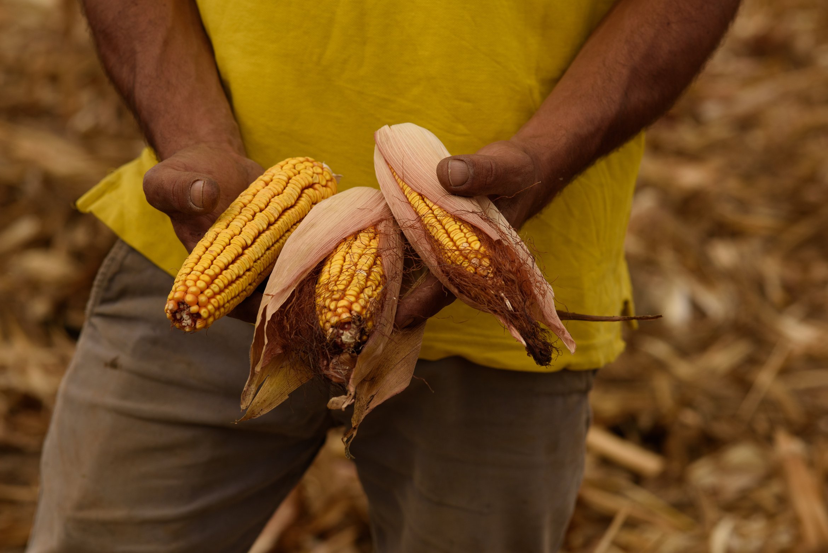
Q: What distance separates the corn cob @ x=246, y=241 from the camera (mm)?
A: 702 millimeters
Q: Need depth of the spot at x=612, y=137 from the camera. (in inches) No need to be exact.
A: 31 inches
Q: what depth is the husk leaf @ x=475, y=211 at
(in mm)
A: 698 millimeters
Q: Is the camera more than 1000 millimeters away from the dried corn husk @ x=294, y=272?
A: nope
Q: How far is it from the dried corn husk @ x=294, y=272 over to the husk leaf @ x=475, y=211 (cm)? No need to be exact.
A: 13 centimeters
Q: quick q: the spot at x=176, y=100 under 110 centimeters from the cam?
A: yep
